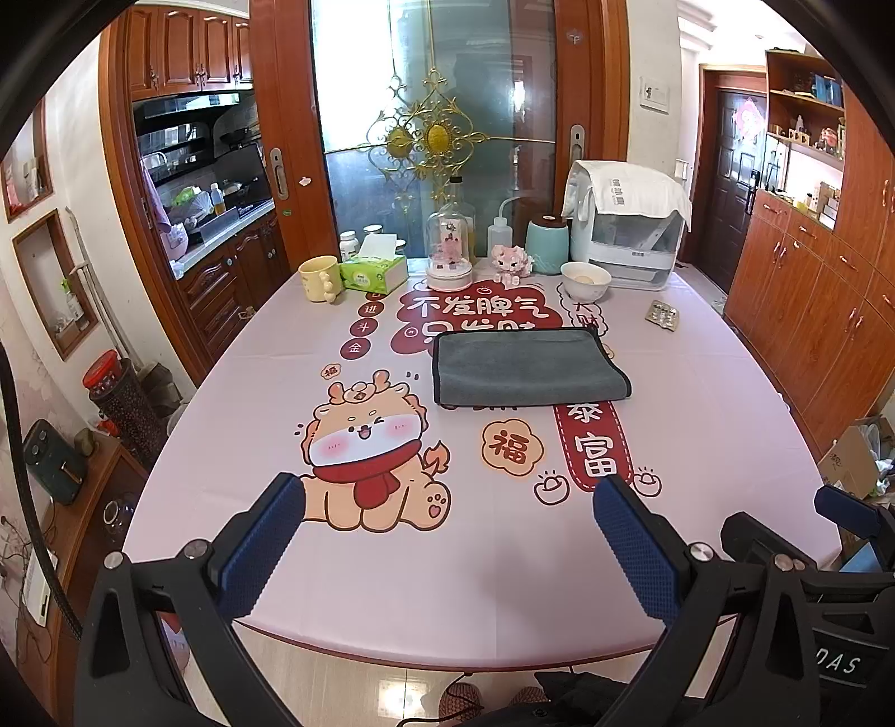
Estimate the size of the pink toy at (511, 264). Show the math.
Physical size ≈ 9.4 cm
Edge pixels: (511, 246), (511, 287)
Size in the image = 287 - 246 = 41 px
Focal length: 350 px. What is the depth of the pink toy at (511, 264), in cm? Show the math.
Distance = focal length · physical size / size in the image = 350 · 9.4 / 41 = 80.2 cm
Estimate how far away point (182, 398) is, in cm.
136.8
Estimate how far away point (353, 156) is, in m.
0.75
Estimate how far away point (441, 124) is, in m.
0.69
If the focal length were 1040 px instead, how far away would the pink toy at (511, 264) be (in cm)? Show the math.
Distance = focal length · physical size / size in the image = 1040 · 9.4 / 41 = 238.4 cm
